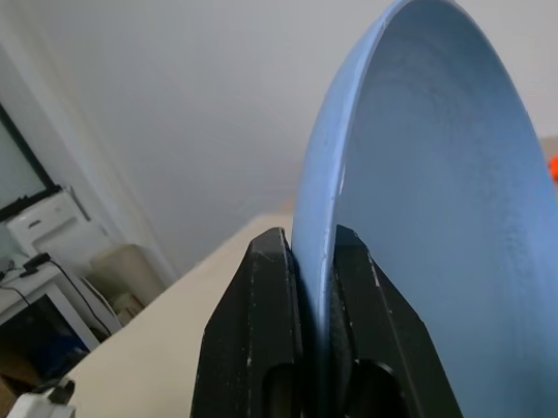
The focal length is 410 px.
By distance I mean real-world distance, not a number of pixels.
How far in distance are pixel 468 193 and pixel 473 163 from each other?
0.014 meters

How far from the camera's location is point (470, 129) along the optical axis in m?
0.186

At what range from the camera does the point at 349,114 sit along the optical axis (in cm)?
7.8

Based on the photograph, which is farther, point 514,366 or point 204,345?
point 514,366

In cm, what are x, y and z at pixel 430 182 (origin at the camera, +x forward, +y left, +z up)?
(16.4, -5.9, 1.0)

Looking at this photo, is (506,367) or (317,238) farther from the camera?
(506,367)

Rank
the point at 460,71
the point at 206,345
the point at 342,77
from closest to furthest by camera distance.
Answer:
the point at 206,345, the point at 342,77, the point at 460,71

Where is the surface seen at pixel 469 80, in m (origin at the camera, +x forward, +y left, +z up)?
(0.173, -0.079, 0.054)

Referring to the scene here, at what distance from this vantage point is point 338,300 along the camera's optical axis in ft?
0.220

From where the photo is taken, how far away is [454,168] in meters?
0.180

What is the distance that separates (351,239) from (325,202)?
0.033 ft

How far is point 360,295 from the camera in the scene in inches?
2.63

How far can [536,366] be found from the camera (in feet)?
0.616

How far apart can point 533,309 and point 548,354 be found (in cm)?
2.0

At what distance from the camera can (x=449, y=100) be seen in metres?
0.170

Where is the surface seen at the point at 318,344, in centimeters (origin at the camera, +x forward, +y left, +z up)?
(6.7, -0.6, -2.2)

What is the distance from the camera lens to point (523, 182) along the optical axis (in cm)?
20.5

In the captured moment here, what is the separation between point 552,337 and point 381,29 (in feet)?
0.567

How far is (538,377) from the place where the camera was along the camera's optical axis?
0.186m

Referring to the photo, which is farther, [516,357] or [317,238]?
[516,357]

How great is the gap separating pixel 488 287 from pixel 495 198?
0.141ft

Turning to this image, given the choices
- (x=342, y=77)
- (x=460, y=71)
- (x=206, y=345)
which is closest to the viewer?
(x=206, y=345)

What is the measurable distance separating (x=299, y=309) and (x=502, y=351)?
0.516ft
